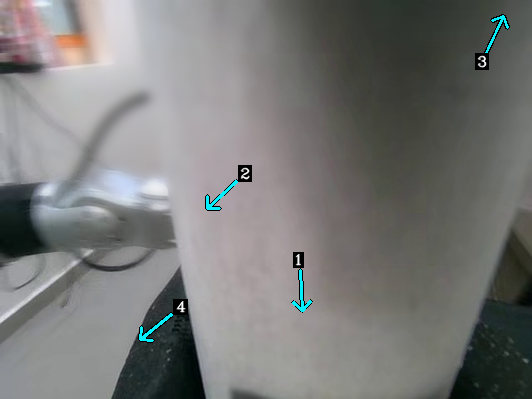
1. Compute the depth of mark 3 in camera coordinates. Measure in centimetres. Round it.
5
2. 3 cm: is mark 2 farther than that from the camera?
Yes
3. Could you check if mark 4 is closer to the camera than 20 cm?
Yes
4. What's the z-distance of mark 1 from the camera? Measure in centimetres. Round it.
6
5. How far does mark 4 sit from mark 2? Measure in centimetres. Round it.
3
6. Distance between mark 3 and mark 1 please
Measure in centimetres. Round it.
6
